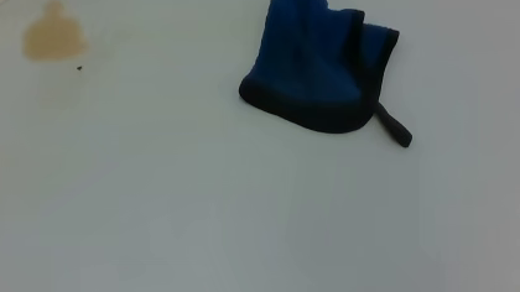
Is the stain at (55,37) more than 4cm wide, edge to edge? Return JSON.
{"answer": true}

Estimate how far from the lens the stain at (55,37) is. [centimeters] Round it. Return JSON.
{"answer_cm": 62}

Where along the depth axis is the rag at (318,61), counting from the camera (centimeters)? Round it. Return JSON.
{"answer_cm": 58}

